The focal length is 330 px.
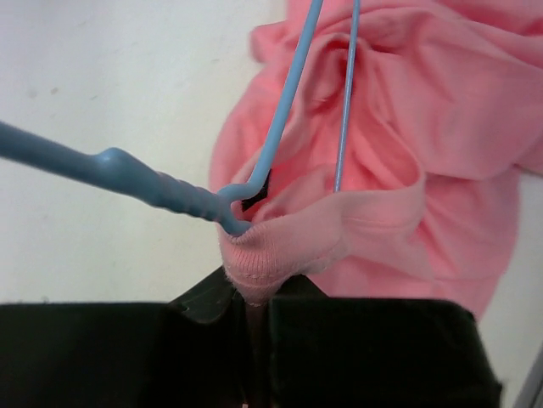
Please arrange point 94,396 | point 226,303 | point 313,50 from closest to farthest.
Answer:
point 94,396, point 226,303, point 313,50

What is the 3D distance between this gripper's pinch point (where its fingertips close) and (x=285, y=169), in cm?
10.0

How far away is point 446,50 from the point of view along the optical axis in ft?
0.717

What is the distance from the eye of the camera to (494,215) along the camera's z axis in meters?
0.243

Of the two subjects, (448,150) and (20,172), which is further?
(20,172)

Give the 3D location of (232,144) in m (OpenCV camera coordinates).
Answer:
(-0.028, -0.044, 0.248)

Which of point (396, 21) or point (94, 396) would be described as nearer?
point (94, 396)

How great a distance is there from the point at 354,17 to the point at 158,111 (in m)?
0.189

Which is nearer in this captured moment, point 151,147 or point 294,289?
point 294,289

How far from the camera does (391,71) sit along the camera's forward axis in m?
0.225

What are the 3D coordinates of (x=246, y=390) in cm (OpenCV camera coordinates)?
(-0.6, 4.6, 8.0)

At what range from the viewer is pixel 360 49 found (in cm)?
22.7

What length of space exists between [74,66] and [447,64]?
334 millimetres

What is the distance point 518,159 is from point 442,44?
0.099m

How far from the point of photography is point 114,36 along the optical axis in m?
0.319

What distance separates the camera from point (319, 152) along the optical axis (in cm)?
24.3

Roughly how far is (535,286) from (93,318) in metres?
0.316

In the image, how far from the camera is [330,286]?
0.225 meters

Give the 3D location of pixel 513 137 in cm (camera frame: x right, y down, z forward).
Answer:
(16.5, -4.4, 22.2)

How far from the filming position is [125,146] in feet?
1.046

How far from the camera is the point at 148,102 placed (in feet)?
1.029

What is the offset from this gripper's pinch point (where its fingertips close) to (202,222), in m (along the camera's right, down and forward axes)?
(-0.057, 0.001, 0.158)

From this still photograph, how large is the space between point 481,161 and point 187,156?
23.6 centimetres

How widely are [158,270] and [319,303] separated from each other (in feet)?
1.009

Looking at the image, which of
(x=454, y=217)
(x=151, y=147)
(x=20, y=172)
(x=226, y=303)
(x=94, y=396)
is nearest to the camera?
(x=94, y=396)

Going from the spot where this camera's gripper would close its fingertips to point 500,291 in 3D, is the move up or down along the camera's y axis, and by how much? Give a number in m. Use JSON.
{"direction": "down", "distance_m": 0.053}

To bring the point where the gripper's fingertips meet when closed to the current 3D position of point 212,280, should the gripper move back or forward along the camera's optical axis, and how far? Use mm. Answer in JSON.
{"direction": "back", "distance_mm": 54}
